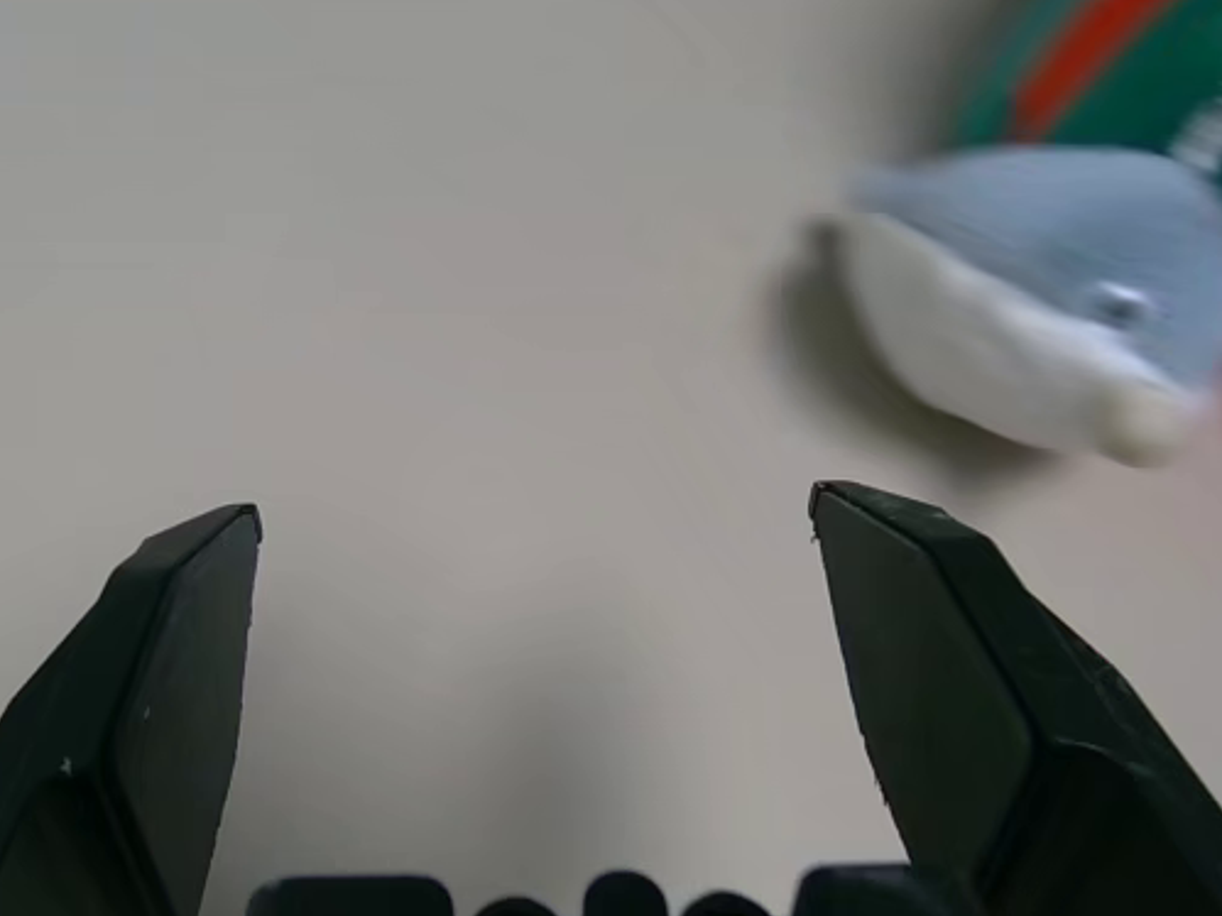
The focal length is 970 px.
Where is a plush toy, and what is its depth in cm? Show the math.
Pixel: (1046, 290)
Edges: (1011, 437), (1065, 148)
Apparent size = √((1065 − 1011)² + (437 − 148)²) = 294 px
Real size ≈ 6.6 cm
Distance from the camera = focal length × real size ÷ apparent size = 970 × 6.6 ÷ 294 = 21.8 cm
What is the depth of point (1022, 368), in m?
0.20
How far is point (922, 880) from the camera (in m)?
0.06
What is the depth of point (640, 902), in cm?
6.4
